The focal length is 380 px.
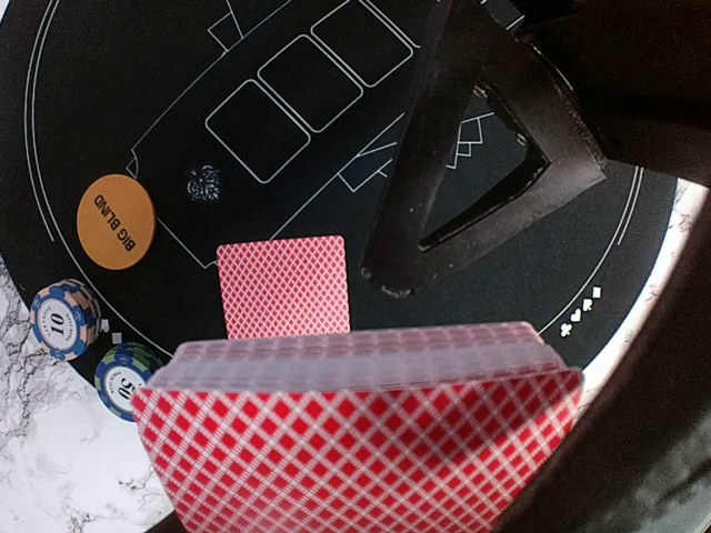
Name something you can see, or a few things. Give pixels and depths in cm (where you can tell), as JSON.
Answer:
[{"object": "orange button", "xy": [114, 220], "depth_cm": 16.1}, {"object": "mat", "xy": [111, 89], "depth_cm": 15.1}, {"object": "marble table", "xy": [44, 444]}]

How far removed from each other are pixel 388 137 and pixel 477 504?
0.16 meters

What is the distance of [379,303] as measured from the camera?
0.19 meters

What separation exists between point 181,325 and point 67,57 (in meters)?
0.17

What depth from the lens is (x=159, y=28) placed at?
149 millimetres

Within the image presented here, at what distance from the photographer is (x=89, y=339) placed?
0.518 ft

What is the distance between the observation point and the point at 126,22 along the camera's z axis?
145 millimetres

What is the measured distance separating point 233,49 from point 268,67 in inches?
0.85

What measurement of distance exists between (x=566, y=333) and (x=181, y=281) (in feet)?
0.74

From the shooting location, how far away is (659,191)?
20.5 centimetres

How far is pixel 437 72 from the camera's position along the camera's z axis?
0.251ft

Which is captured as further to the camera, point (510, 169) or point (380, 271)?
point (510, 169)

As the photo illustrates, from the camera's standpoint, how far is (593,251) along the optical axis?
20.4cm

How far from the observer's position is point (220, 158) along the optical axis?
0.550 ft

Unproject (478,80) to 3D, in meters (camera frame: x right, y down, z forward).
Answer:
(0.028, -0.047, 0.079)

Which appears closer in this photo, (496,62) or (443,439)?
(443,439)

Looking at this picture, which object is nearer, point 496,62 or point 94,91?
point 496,62

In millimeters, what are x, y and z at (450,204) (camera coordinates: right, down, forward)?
(45, -35, 187)
